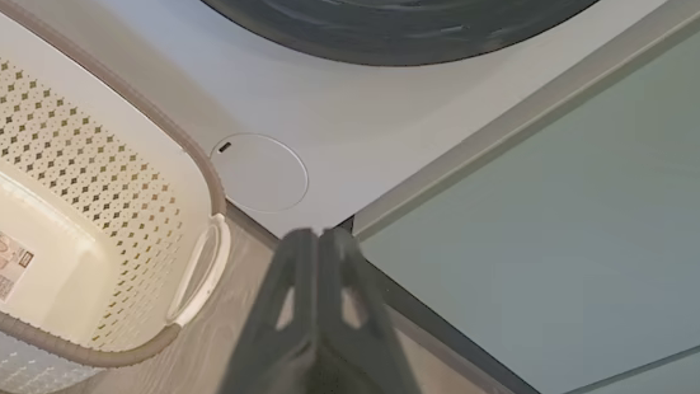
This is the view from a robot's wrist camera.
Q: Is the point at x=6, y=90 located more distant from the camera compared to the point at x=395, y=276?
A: No
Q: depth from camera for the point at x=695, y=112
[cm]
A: 56.5 centimetres
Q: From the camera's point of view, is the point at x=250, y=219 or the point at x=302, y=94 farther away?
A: The point at x=250, y=219
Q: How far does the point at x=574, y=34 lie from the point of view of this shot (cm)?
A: 52.4 centimetres
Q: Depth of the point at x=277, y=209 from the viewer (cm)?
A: 72.8 centimetres
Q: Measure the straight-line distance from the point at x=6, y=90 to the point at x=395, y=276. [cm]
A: 47.5 centimetres
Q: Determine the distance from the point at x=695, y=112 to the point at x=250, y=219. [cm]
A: 49.3 centimetres
